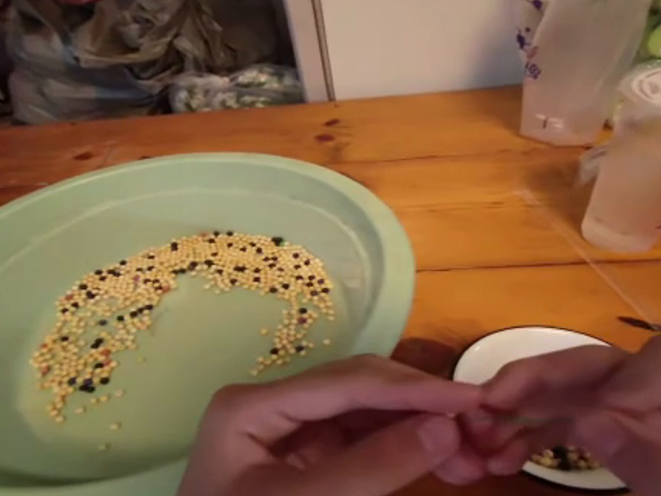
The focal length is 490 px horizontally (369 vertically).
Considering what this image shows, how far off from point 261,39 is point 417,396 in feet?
4.483

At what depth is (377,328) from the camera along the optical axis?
26.1cm

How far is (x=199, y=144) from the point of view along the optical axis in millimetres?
646

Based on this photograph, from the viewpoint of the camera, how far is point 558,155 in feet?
1.771

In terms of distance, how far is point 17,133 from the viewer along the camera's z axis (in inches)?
29.93

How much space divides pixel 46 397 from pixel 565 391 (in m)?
0.351

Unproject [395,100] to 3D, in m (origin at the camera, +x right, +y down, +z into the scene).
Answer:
(0.094, -0.281, 0.685)

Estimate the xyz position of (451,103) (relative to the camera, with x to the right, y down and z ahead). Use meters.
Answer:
(0.166, -0.264, 0.657)

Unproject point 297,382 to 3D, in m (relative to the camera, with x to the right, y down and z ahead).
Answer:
(-0.010, 0.055, 0.156)

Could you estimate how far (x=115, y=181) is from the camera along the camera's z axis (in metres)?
0.409

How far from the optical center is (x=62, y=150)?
2.240ft

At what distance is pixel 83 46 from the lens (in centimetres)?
117.1

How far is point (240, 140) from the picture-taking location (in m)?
0.645

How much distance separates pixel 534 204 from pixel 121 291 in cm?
40.2

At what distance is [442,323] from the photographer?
374 mm
